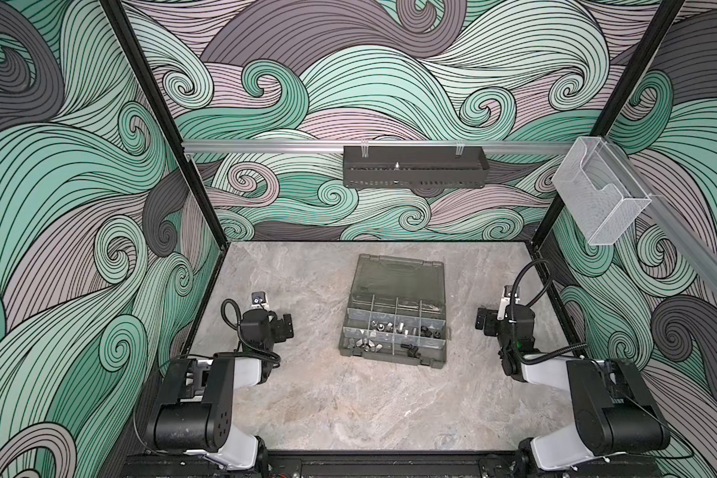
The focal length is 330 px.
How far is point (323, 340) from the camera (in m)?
0.98
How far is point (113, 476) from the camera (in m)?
0.74
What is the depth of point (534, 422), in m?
0.83
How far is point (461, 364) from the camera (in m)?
0.93
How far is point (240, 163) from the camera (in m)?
1.03
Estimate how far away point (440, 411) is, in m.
0.85
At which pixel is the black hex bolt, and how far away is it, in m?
(412, 352), 0.934 m
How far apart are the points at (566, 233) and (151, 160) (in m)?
1.27
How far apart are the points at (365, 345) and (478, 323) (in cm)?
32.1
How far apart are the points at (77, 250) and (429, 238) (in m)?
1.02
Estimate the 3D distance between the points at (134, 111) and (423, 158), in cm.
75.6
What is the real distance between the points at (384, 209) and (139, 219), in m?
0.73
